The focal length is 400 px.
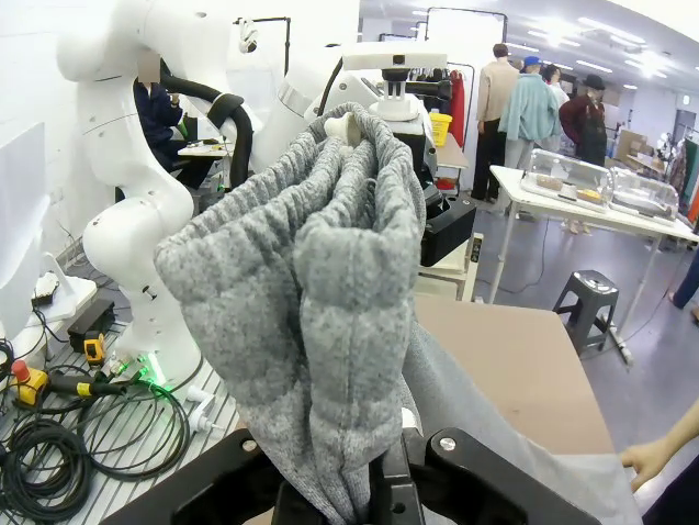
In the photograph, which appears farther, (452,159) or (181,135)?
(181,135)

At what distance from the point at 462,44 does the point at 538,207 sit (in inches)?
128.05

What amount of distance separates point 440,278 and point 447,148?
2.941 ft

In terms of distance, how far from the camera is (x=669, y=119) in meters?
4.217

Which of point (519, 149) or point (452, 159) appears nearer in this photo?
point (452, 159)

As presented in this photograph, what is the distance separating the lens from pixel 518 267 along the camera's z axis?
9.545 ft

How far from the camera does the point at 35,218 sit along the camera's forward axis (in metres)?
0.811

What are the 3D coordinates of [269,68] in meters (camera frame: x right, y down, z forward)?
(-0.506, -1.228, 2.282)

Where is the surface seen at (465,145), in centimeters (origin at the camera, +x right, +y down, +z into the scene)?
(132.8, -134.3, 429.6)

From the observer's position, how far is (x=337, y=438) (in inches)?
2.82

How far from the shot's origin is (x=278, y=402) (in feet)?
0.248

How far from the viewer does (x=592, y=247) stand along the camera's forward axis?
337.4 centimetres

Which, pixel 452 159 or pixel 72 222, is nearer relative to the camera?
pixel 452 159

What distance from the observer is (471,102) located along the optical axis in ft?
13.137

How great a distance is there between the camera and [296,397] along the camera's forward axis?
3.01 inches

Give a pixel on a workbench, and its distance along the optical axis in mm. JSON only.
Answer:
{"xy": [509, 176], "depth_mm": 1933}

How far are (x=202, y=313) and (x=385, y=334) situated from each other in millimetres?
33

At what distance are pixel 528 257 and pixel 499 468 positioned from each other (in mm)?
3346
